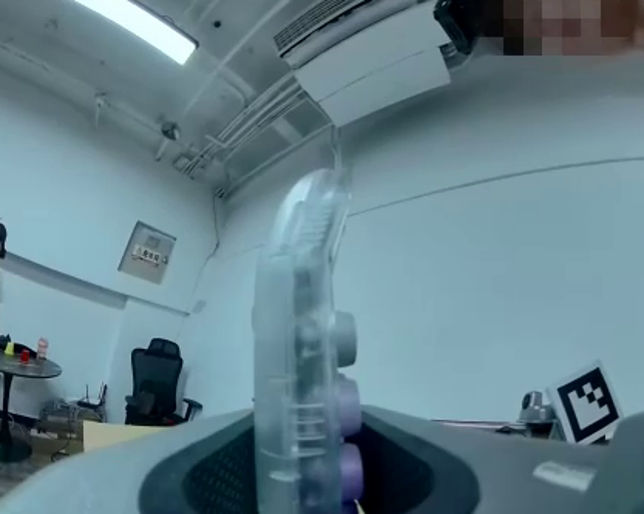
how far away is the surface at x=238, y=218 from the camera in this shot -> 2.55 metres, roughly.
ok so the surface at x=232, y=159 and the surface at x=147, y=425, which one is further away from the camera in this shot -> The surface at x=232, y=159 is further.
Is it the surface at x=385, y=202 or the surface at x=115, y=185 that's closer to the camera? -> Pretty sure it's the surface at x=385, y=202.
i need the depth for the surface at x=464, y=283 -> That's 0.98 metres.
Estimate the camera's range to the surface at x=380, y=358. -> About 1.03 metres.
